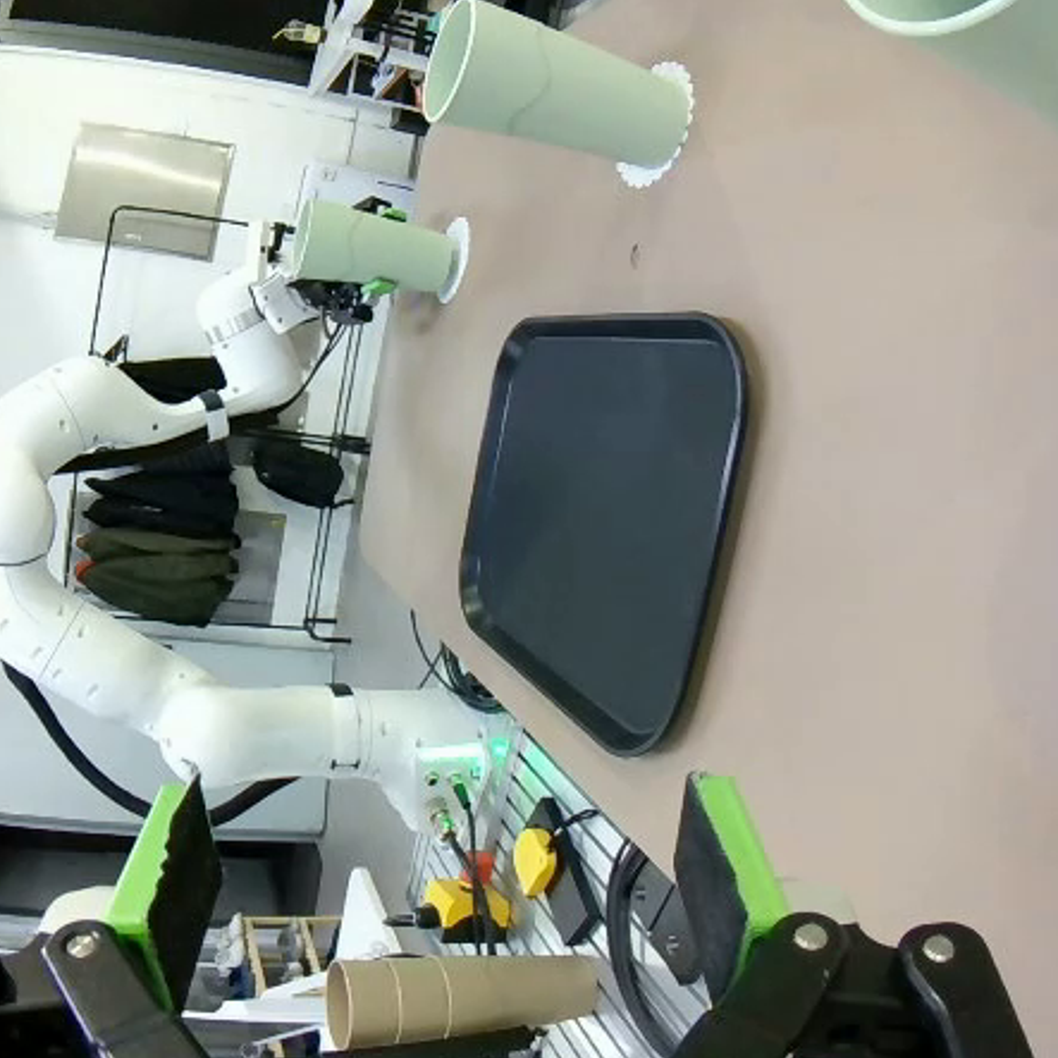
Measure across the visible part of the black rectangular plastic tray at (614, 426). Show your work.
Actual size ≈ 26.4 cm
Edges: (561, 709), (636, 317)
Size in pixels = √((636 - 561)² + (709 - 317)²) = 399 px
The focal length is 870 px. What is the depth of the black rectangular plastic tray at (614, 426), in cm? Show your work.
Distance from the camera = focal length × actual size / size in pixels = 870 × 26.4 / 399 = 57.6 cm
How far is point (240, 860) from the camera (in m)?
5.135
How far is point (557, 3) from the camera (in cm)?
263.8
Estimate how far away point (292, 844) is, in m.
5.024
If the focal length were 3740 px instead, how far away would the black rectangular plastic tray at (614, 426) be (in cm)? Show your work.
Distance from the camera = focal length × actual size / size in pixels = 3740 × 26.4 / 399 = 247.5 cm
